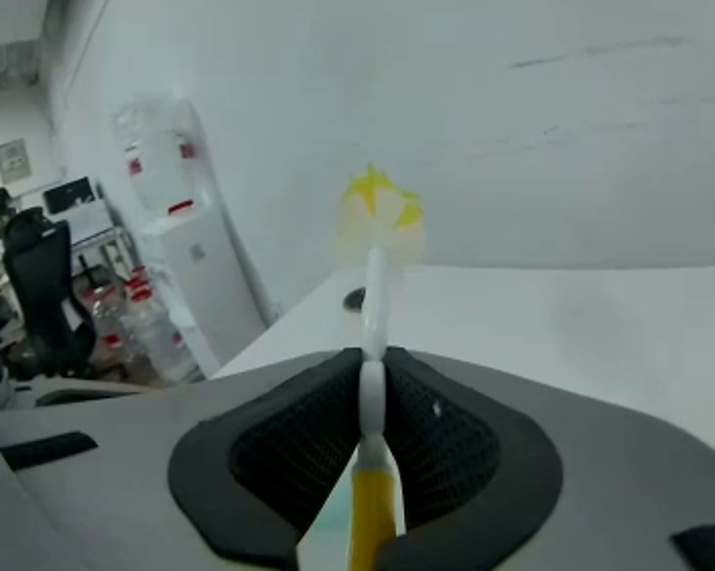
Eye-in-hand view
> Depth of point (x=256, y=259) from the viewer? [millimetres] Digits only.
1202
> For this image, is point (x=153, y=189) less than 2100 mm away from the camera?
yes
> What's the as-the-crow-flies distance from point (x=539, y=352) to point (x=256, y=259)? [millimetres] Digits only.
1086
> How far off is point (x=277, y=224) from whoever took this picture? [millimetres] Digits only.
1018
> What's the depth to point (x=620, y=279)? [millimetres] Digits only.
337
> I want to know how far point (x=120, y=226) is from the camera. [millimetres] Digits only.
2177
> distance camera point (x=131, y=267)
[millimetres] Digits only.
2279
> Can you tell how far point (x=539, y=352) is from the camera? [millimetres] Digits only.
305
